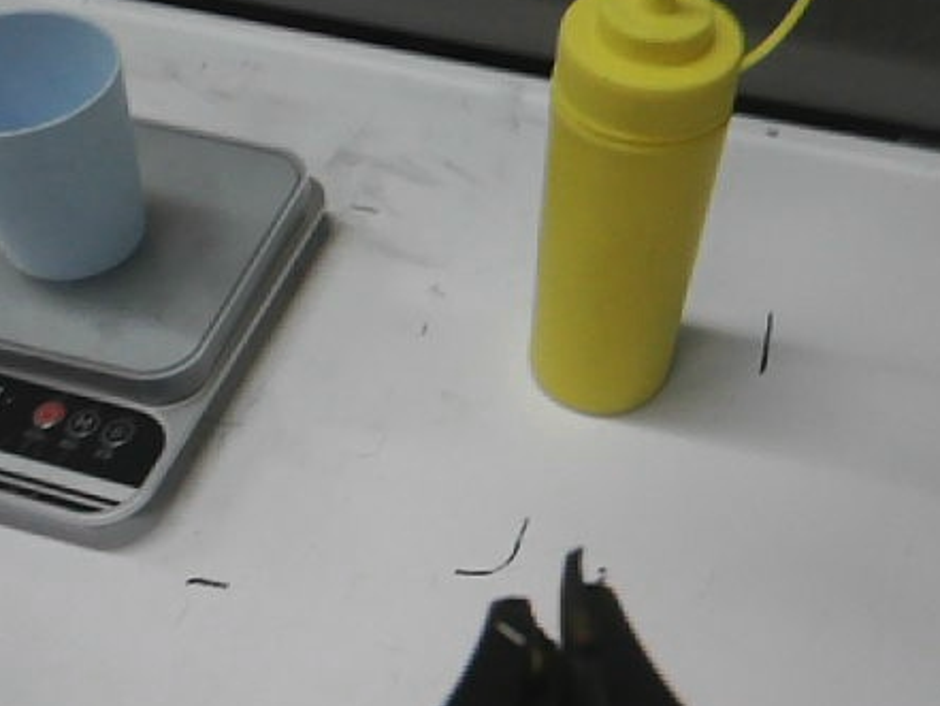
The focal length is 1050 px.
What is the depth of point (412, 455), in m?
0.437
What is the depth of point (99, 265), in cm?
43.2
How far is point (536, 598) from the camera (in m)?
0.400
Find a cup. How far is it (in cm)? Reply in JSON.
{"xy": [15, 97], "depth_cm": 41.5}
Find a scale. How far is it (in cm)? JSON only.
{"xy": [39, 406], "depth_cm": 41.3}
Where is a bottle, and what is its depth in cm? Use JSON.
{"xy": [651, 50], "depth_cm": 32.9}
